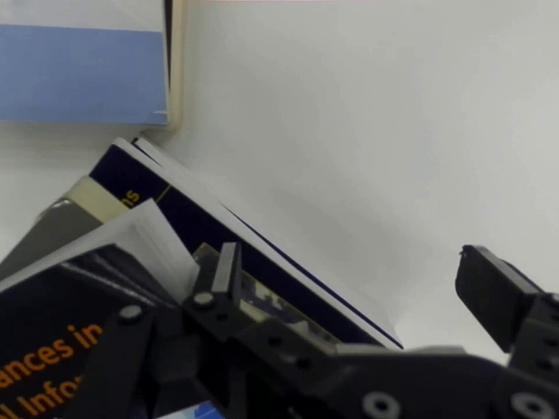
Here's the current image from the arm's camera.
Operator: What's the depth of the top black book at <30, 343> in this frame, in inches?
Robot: approximately 4.9 inches
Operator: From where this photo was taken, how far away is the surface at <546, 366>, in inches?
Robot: approximately 3.4 inches
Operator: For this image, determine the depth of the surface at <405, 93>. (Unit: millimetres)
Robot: approximately 246 millimetres
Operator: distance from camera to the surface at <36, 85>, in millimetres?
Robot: approximately 192 millimetres
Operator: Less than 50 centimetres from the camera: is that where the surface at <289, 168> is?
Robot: yes
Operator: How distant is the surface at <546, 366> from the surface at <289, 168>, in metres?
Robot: approximately 0.185 metres
